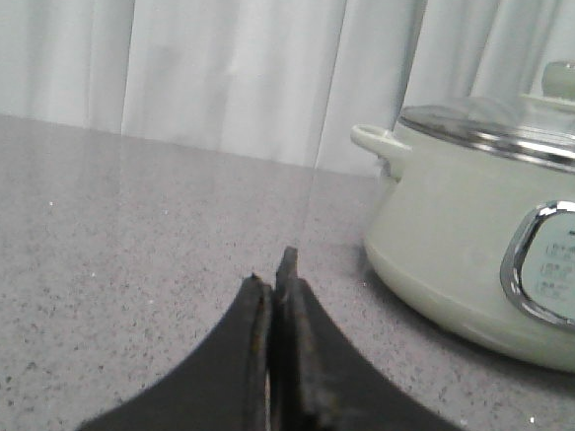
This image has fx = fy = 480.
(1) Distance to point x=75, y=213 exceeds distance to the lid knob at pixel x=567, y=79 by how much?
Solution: 0.090 m.
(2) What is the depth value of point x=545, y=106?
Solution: 0.355 m.
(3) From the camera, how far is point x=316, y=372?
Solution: 0.077 m.
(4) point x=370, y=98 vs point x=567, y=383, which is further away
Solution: Point x=370, y=98.
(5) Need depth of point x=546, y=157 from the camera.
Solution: 0.279 m.
